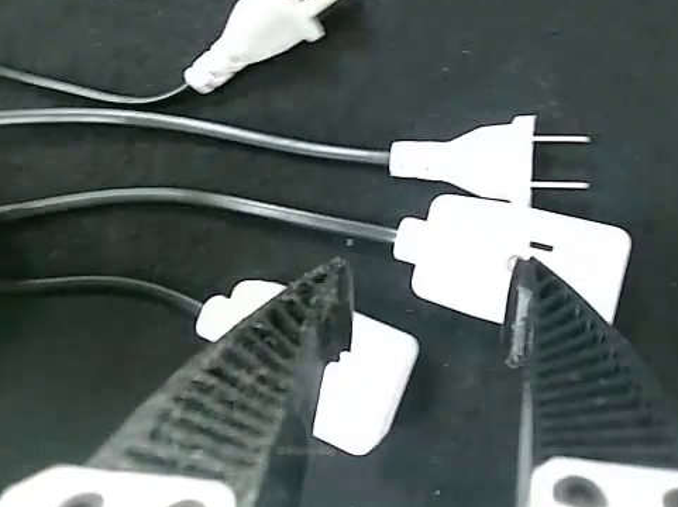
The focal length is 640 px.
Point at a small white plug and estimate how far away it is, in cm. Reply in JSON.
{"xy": [272, 19], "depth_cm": 17.6}
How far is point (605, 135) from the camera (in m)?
0.18
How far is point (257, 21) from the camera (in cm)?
17.6
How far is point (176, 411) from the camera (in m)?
0.09
